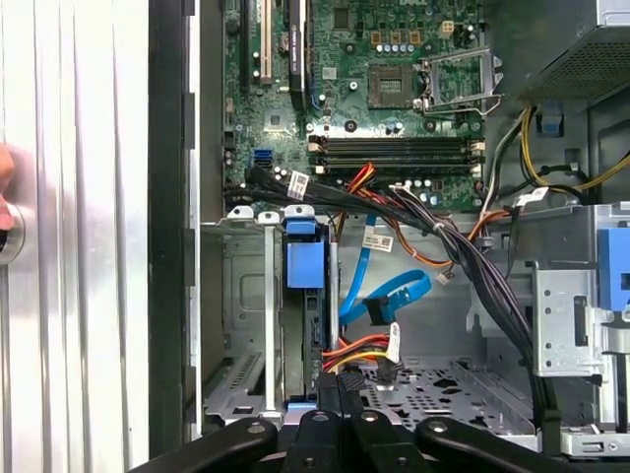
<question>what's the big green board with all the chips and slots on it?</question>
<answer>It's a computer motherboard.</answer>
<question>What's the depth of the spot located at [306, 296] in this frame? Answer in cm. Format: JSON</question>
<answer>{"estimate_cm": 23.1}</answer>
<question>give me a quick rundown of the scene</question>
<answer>The camera is looking into an open desktop PC case, with electronics at the top and metal drive bays lower down. Bundles of cables cross the middle, and a black gripper comes in from the bottom edge. A ridged silver surface runs down the left side.</answer>
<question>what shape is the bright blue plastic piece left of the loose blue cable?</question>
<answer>It's roughly rectangular.</answer>
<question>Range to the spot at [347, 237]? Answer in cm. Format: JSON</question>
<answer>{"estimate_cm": 37.5}</answer>
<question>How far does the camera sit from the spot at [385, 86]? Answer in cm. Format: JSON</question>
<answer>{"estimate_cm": 37.0}</answer>
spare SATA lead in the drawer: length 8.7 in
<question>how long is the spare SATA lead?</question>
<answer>The spare SATA lead is 8.7 in long.</answer>
